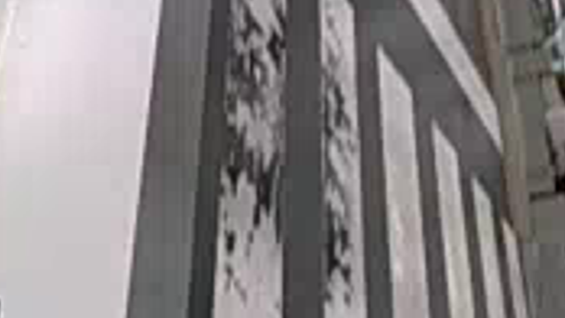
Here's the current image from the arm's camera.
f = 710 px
camera-to-spot at pixel 222,66 distance: 2.3 m
the spot at pixel 163,150 distance from viewpoint: 1.9 m
farther from lens, the spot at pixel 303,102 or the spot at pixel 150,40: the spot at pixel 303,102
real distance the spot at pixel 303,102 to the spot at pixel 150,40: 2.2 m
